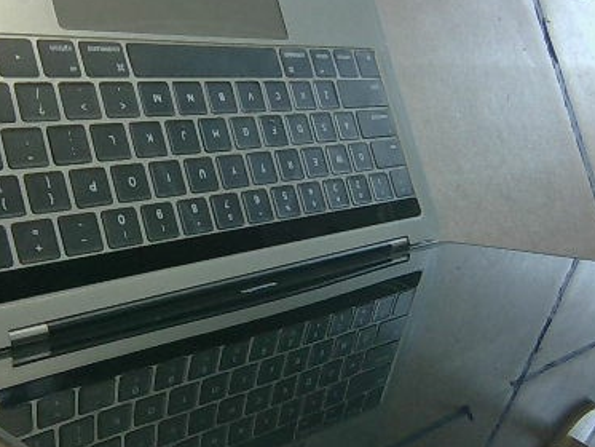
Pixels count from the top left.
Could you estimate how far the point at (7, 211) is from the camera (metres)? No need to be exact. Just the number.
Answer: 0.28
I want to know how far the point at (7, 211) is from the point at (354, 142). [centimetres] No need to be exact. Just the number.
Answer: 21
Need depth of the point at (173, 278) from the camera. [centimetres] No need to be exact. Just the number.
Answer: 32
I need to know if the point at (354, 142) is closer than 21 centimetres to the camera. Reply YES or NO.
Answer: NO
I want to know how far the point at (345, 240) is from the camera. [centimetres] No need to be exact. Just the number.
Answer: 40
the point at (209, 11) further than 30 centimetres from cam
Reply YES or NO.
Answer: YES
